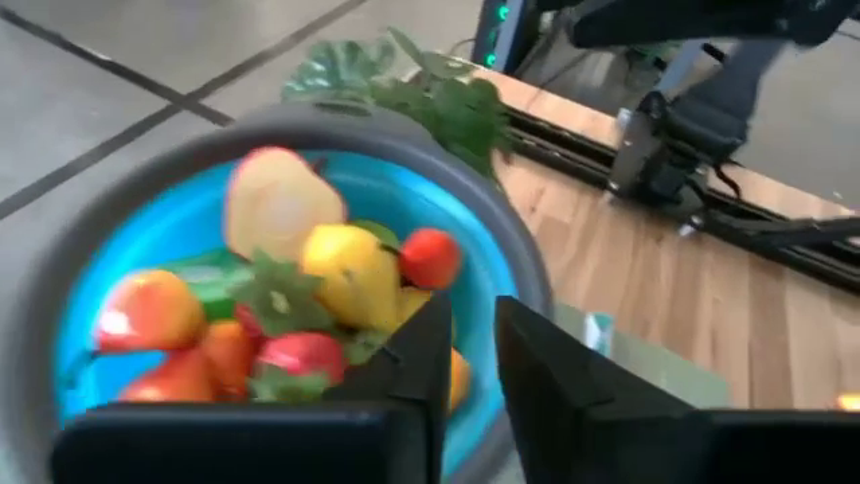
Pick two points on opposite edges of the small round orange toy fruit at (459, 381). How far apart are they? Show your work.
Real size ~ 2.0 cm
Edge pixels: (459, 405), (461, 356)
Size in pixels = sqrt((461 - 459)**2 + (405 - 356)**2) = 49 px
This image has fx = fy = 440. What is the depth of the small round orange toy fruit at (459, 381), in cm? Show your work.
Depth = focal length * real size / size in pixels = 440 * 2.0 / 49 = 18.0 cm
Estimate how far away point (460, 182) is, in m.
0.224
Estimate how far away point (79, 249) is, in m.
0.172
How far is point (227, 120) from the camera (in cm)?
187.7
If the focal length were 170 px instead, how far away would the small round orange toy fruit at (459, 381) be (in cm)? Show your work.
Depth = focal length * real size / size in pixels = 170 * 2.0 / 49 = 6.9 cm
